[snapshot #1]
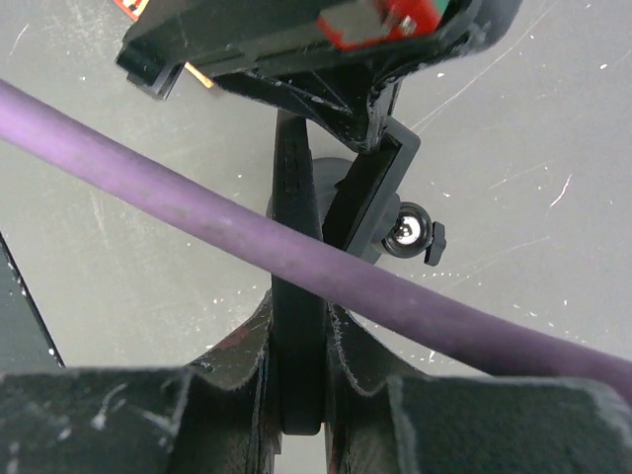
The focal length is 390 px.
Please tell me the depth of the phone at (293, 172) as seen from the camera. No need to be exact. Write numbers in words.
one hundred twenty-three millimetres
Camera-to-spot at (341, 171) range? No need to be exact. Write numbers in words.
three hundred forty millimetres
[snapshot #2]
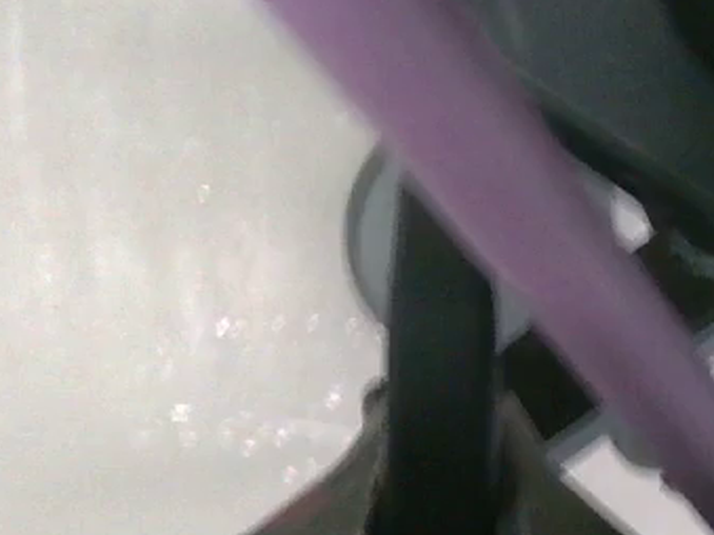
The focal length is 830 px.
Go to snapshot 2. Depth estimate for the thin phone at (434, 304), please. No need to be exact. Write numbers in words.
one hundred six millimetres
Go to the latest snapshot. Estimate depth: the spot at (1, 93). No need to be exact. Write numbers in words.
three hundred seven millimetres
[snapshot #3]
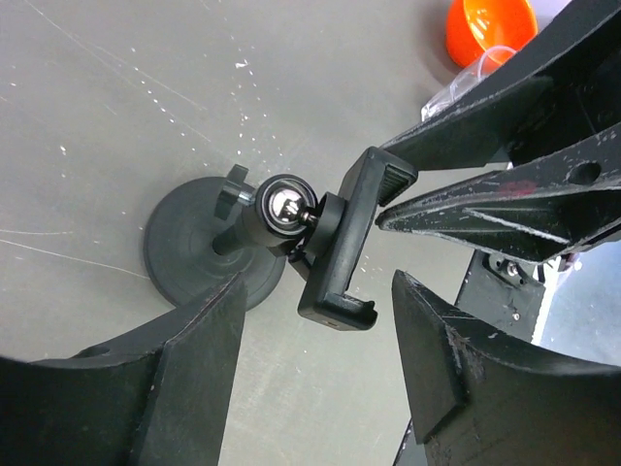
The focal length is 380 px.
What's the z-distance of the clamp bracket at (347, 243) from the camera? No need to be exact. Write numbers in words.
one hundred thirty-nine millimetres
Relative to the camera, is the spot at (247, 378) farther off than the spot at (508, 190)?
yes
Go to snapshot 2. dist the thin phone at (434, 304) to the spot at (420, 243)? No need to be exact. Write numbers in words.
eight millimetres
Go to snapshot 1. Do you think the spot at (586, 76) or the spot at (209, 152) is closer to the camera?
the spot at (209, 152)
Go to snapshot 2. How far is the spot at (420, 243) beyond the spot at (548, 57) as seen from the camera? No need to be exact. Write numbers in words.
thirty-three millimetres
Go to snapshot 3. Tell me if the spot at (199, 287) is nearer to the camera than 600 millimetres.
yes
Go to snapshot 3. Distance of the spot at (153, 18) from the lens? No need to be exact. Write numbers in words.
three hundred twelve millimetres
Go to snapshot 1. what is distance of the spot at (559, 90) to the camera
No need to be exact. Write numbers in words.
three hundred ninety-one millimetres
